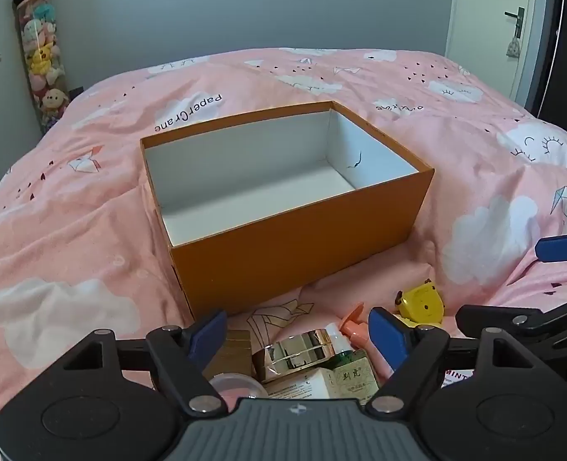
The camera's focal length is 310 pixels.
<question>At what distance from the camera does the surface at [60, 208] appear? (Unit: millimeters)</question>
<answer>Roughly 334 mm.</answer>
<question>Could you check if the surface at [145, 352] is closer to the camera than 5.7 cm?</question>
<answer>no</answer>
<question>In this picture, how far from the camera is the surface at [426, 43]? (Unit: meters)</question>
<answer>Maybe 2.064 m.</answer>
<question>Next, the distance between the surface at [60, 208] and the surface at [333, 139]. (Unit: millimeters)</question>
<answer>Just about 419 mm.</answer>
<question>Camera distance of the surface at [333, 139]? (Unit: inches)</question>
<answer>That's 18.8 in.</answer>
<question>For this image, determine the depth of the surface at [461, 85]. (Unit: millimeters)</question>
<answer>I'd say 879 mm.</answer>
